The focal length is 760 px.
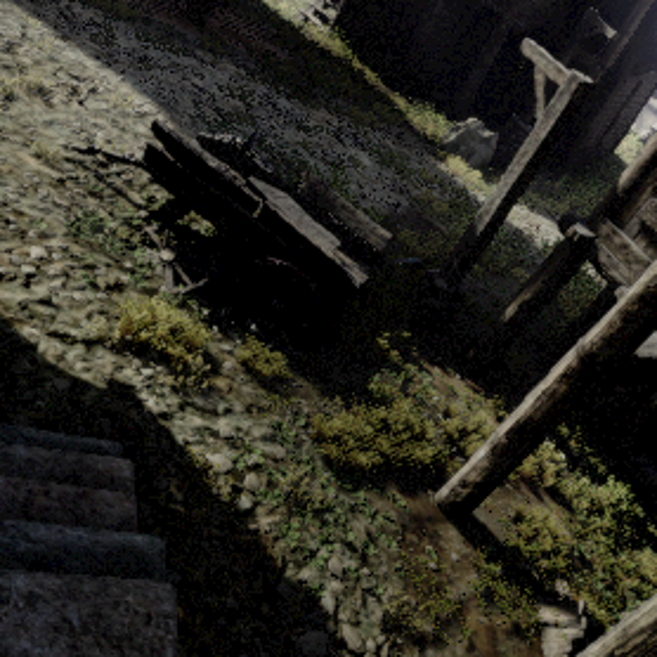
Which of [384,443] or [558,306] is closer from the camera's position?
[384,443]

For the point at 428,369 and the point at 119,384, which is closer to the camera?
the point at 119,384

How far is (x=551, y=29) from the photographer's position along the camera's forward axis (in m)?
23.2

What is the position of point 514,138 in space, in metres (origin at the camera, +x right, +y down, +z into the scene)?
(5.59, -5.68, 22.03)

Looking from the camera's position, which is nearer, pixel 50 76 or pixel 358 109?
pixel 50 76

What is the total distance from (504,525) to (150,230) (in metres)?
5.61

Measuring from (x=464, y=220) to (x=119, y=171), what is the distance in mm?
8851

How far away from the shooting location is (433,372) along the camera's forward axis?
1093cm

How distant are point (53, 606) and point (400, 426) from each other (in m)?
5.46

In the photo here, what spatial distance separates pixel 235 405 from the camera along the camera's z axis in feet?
26.2

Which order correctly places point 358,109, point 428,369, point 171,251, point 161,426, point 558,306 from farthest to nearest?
point 358,109 > point 558,306 > point 428,369 > point 171,251 > point 161,426

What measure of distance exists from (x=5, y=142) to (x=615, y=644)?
352 inches

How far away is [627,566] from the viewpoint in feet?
31.1

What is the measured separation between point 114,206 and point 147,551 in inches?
247

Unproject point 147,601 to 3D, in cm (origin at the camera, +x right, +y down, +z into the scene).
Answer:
(-93, 143, 410)

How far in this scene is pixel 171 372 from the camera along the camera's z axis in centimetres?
788

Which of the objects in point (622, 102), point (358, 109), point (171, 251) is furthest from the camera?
point (622, 102)

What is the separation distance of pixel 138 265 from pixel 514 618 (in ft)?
18.6

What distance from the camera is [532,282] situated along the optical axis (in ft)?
34.8

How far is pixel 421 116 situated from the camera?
70.6ft

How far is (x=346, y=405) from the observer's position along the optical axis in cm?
908

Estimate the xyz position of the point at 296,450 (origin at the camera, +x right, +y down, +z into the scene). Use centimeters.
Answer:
(-30, 126, 793)

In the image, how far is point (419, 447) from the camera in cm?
880
